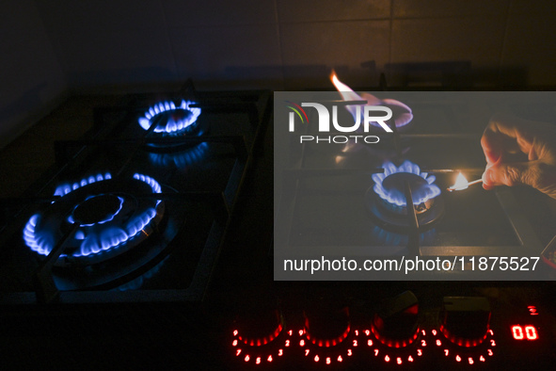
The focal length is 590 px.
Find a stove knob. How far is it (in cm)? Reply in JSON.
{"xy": [397, 320], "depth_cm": 42.8}
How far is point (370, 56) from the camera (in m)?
0.790
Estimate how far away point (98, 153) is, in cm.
69.2
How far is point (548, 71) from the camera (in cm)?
76.9
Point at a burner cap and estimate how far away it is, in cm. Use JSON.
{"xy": [97, 209], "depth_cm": 53.2}
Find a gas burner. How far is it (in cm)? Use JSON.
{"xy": [97, 218], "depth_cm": 52.2}
